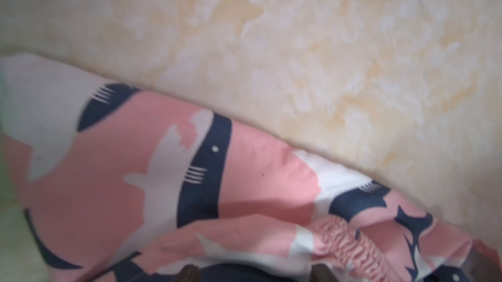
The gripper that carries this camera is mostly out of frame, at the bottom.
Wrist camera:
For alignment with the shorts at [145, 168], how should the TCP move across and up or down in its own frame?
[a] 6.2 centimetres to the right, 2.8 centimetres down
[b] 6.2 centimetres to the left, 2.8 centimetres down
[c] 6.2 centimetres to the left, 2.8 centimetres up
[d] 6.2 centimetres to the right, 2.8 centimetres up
c
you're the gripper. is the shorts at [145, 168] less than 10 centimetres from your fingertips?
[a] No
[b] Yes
b
